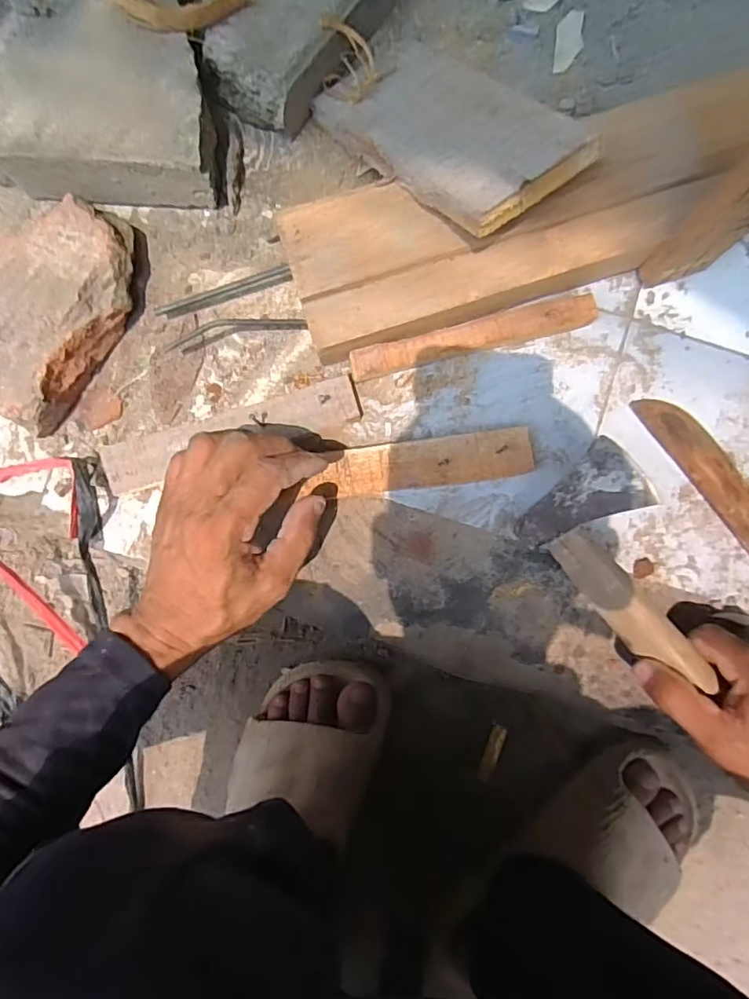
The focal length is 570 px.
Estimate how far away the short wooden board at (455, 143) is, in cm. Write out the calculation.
Edges: (339, 85), (553, 192)
Actual span: about 16.9 cm
Apparent span = sqrt((553 - 339)^2 + (192 - 85)^2) = 239 px
Depth = focal length * actual span / apparent span = 570 * 16.9 / 239 = 40.3 cm
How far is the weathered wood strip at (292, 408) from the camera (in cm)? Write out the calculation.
Edges: (106, 476), (358, 400)
Actual span: about 20.4 cm
Apparent span = sqrt((358 - 106)^2 + (476 - 400)^2) = 263 px
Depth = focal length * actual span / apparent span = 570 * 20.4 / 263 = 44.2 cm
